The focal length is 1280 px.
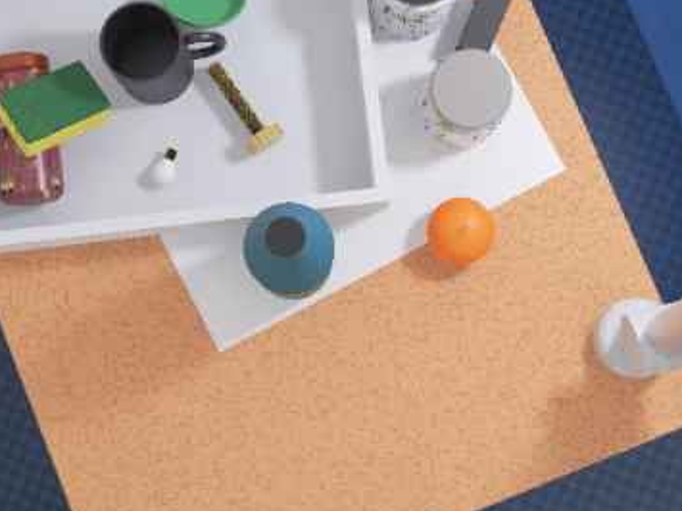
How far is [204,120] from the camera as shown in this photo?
4.083ft

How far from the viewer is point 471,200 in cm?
120.3

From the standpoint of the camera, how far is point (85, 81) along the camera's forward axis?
1.188 metres

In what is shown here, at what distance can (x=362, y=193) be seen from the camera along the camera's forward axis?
1170 mm

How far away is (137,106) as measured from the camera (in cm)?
124.4

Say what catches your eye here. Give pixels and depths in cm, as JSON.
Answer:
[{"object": "mug", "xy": [150, 50], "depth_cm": 124.4}]

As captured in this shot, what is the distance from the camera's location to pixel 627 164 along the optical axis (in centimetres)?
189.2

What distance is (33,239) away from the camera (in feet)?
3.813
